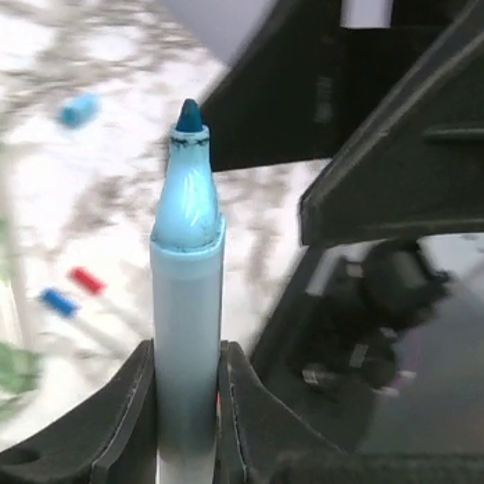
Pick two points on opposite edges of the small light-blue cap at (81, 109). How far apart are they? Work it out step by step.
True size: about 4.8 cm
Endpoints: (58, 121), (99, 101)
Size in the image = sqrt((99 - 58)^2 + (121 - 101)^2) = 46 px
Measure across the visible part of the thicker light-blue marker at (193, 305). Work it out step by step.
True size: about 1.4 cm
Endpoints: (154, 304), (220, 307)
Size in the image = sqrt((220 - 154)^2 + (307 - 304)^2) = 66 px
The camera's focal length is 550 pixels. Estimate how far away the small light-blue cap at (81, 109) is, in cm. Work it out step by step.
Depth = focal length * true size / size in the image = 550 * 4.8 / 46 = 57.4 cm
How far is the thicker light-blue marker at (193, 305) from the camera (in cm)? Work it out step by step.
Depth = focal length * true size / size in the image = 550 * 1.4 / 66 = 11.7 cm
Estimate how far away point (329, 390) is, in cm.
55.6
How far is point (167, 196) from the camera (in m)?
0.10
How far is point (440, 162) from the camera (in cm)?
13.4
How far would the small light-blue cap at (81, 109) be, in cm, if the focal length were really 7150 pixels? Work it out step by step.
Depth = focal length * true size / size in the image = 7150 * 4.8 / 46 = 746.1 cm
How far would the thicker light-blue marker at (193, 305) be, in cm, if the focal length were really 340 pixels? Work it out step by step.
Depth = focal length * true size / size in the image = 340 * 1.4 / 66 = 7.2 cm
